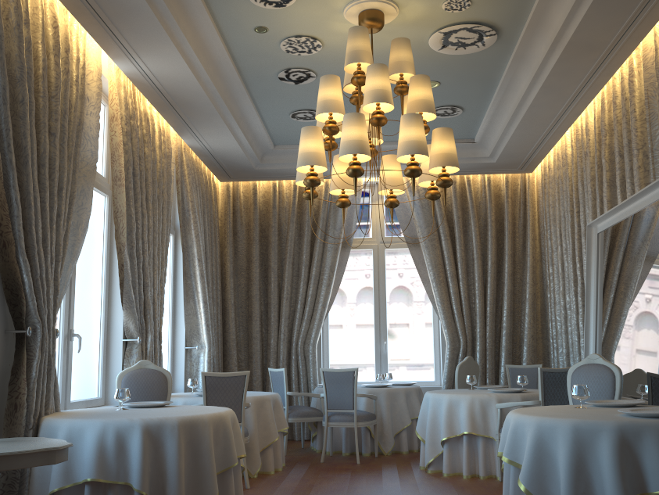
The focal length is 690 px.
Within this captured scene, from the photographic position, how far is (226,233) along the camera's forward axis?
36.2ft

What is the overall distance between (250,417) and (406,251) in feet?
35.8

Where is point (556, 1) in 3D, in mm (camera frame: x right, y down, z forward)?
(1967, -2136, 6033)

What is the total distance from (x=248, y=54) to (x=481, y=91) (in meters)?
2.84

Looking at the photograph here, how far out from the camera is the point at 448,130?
5815 mm

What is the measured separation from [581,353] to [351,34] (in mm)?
5036

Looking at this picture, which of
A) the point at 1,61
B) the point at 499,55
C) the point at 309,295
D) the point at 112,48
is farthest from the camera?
the point at 309,295

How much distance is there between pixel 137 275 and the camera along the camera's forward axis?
24.2ft

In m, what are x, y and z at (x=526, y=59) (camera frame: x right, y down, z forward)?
(2.04, -1.95, 7.19)

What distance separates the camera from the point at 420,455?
7643 millimetres

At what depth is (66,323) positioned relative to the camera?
6.38 metres

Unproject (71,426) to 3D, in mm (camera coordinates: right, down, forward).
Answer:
(-1749, 1214, 4696)

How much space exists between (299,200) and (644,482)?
7.92m

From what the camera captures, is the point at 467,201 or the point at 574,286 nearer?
the point at 574,286

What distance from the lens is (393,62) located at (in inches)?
241

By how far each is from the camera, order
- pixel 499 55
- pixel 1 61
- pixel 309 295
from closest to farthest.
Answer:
1. pixel 1 61
2. pixel 499 55
3. pixel 309 295

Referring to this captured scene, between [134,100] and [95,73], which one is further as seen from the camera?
[134,100]

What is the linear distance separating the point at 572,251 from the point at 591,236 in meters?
1.65

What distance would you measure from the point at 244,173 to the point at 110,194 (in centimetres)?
342

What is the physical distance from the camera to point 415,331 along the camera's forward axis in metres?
17.4

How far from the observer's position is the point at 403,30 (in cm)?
666

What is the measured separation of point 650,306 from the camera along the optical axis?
229 inches

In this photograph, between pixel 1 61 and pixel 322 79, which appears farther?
pixel 322 79
